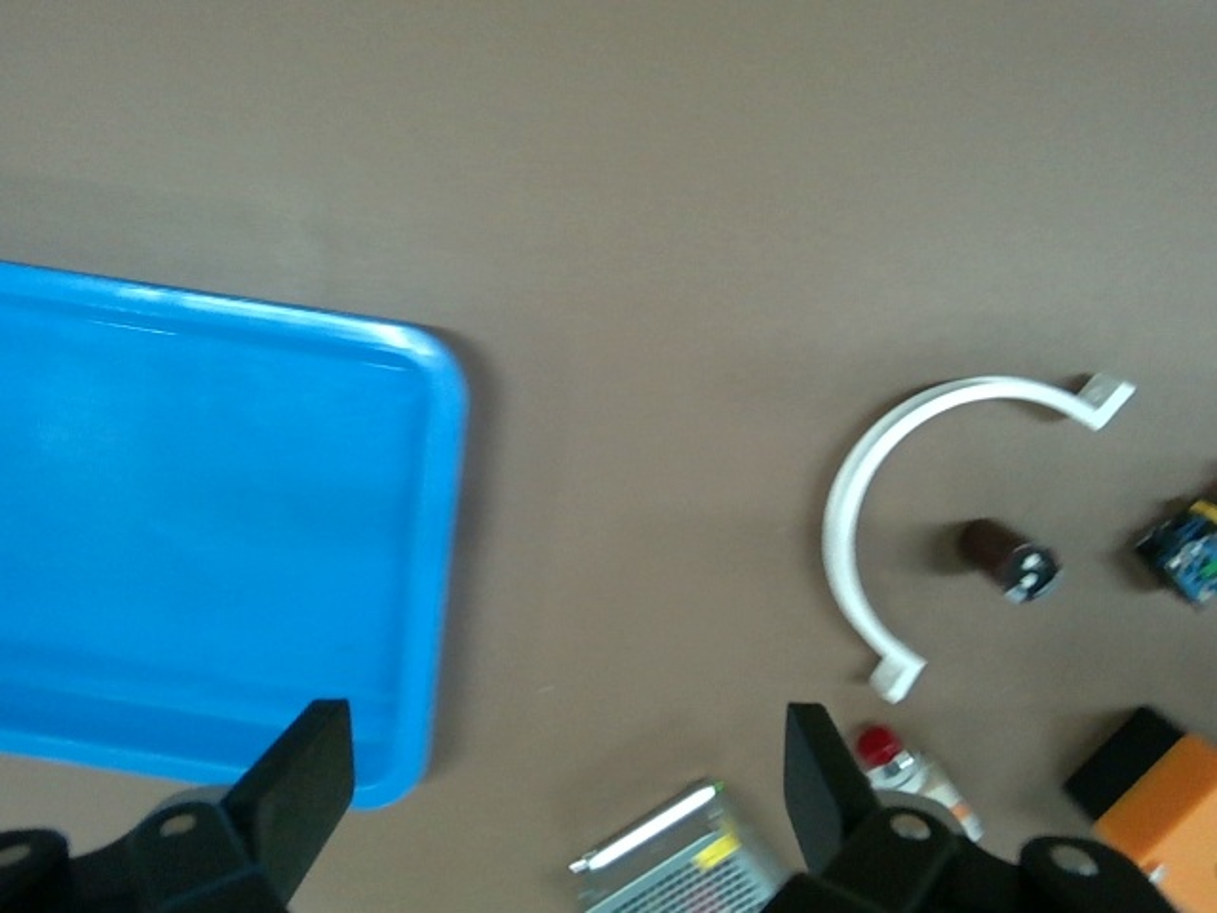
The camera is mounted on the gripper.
10 mm: is the capacitor wider than that?

yes

What depth does the camera see the orange box at?

372 mm

What would a ruler say the capacitor is, lengthwise?

52 mm

distance from the orange box at column 1160, row 809 to the metal power supply at column 676, row 866?

249 mm

